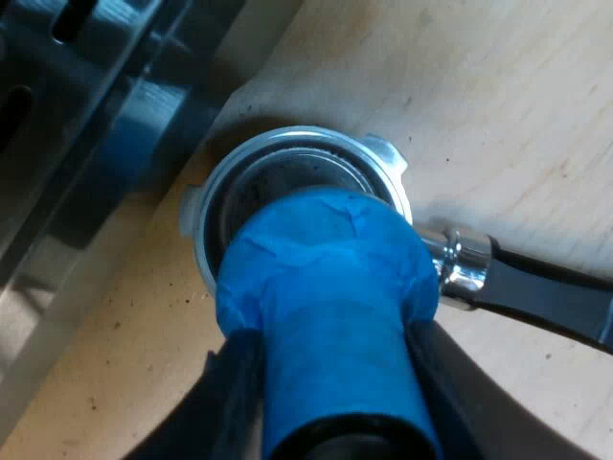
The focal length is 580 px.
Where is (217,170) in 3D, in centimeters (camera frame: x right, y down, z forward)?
(-2.6, -2.0, 15.4)

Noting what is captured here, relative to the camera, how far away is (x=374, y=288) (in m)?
0.110

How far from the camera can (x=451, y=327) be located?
0.211 m

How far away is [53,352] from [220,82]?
8.4 cm

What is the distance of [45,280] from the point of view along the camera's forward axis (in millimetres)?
136

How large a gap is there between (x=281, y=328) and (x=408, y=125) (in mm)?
116

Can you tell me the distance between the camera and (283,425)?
8.2 centimetres

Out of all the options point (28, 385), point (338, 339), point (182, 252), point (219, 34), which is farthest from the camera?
point (182, 252)

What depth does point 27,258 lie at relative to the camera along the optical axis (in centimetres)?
13.2

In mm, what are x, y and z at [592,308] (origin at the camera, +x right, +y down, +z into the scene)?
(89, 20, 188)

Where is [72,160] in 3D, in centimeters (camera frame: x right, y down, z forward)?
(-5.4, -1.9, 13.0)

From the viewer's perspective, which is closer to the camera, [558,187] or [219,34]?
[219,34]

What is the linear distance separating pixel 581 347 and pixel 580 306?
0.040 meters

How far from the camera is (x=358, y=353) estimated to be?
9.1 cm

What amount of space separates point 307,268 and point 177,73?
5.5cm

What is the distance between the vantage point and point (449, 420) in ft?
0.288

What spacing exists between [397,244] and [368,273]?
1.4 centimetres

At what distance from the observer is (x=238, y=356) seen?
10.1 cm

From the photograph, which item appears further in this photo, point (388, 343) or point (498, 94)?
point (498, 94)

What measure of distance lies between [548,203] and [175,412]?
0.547ft

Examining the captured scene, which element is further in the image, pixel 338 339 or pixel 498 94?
pixel 498 94

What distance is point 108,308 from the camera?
0.192 metres

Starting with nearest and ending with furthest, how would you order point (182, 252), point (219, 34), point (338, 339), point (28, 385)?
1. point (338, 339)
2. point (219, 34)
3. point (28, 385)
4. point (182, 252)
